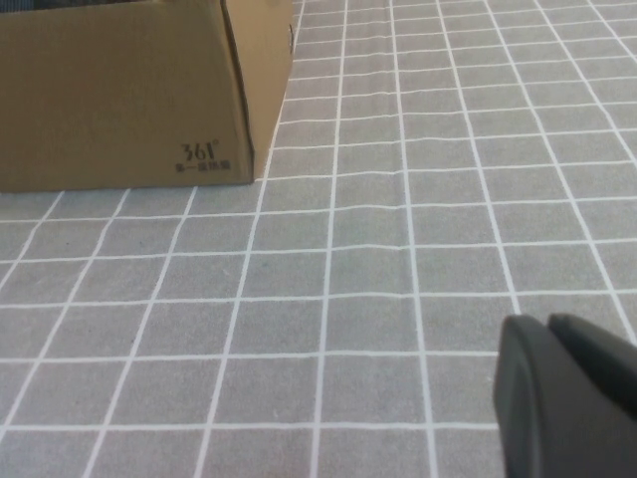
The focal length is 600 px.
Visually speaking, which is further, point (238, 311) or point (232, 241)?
point (232, 241)

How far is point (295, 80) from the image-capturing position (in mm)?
534

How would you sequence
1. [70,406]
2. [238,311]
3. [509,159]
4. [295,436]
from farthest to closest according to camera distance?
[509,159]
[238,311]
[70,406]
[295,436]

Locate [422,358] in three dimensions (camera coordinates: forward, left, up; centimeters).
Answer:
(28.3, -5.3, -5.3)

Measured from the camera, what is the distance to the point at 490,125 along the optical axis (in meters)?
0.440

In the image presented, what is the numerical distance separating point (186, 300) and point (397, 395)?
0.129 metres

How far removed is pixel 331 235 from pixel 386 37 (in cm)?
30.4

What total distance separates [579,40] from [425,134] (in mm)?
208

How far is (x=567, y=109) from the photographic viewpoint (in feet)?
1.469

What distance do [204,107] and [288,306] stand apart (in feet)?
0.464

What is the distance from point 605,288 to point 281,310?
0.546 feet

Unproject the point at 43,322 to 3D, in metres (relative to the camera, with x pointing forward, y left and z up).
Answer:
(0.329, 0.145, -0.042)

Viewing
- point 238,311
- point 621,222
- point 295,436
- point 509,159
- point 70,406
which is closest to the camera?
point 295,436

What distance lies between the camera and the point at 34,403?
11.29 inches

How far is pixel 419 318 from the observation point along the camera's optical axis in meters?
0.303

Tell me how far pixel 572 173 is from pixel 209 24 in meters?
0.243

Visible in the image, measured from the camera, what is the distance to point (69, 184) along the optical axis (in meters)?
0.425

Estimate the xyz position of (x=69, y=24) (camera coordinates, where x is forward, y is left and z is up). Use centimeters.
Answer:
(34.4, 13.7, 12.6)

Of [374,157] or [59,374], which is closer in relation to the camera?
[59,374]

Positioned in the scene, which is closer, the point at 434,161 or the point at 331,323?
the point at 331,323

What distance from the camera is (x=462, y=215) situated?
0.364m

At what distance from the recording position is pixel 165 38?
0.345m

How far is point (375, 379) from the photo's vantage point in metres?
0.277
